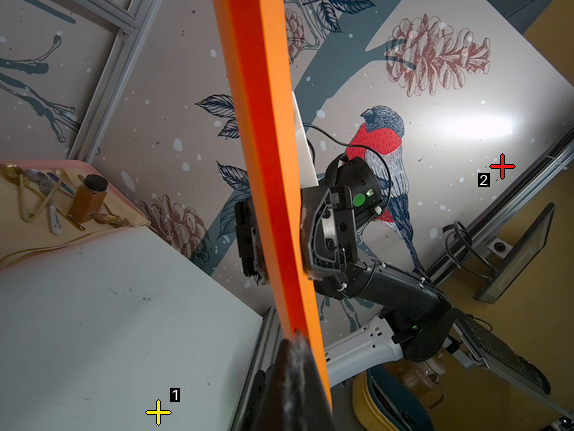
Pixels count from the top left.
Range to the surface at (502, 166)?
approximately 60.8 centimetres
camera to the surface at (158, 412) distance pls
approximately 41.9 centimetres
